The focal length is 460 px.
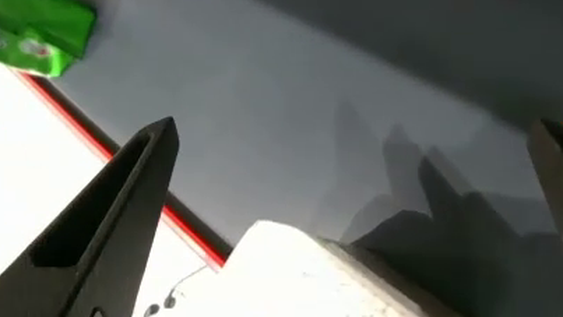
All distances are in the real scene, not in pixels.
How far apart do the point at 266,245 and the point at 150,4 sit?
0.268 meters

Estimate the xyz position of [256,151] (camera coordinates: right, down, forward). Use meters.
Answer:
(-0.014, -0.004, 0.282)

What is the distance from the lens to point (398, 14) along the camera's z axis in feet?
0.856

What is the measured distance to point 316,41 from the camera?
0.284 meters

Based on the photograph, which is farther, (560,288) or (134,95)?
(134,95)

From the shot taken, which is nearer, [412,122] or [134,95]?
[412,122]

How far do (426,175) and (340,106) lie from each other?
2.56 inches

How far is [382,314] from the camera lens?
0.144 meters

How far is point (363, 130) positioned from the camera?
25.3cm

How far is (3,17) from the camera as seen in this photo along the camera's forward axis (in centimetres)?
32.9

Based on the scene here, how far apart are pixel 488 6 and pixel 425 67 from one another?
4.6 cm

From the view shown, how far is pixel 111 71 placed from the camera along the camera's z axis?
363 mm

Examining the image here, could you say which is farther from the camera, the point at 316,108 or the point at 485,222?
the point at 316,108

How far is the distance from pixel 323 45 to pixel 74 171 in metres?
0.208

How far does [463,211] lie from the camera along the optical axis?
21.7cm

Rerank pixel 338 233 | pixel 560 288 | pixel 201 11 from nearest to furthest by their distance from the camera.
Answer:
pixel 560 288 < pixel 338 233 < pixel 201 11

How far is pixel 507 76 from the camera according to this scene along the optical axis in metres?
0.222

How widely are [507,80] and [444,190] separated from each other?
0.210ft

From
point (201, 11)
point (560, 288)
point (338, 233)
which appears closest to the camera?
point (560, 288)

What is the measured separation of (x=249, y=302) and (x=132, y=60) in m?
0.253

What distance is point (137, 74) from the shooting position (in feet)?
1.146

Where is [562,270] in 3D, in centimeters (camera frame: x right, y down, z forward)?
(12.2, 4.9, 19.0)

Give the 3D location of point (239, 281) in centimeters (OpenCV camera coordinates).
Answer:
(-1.4, 4.4, 16.7)
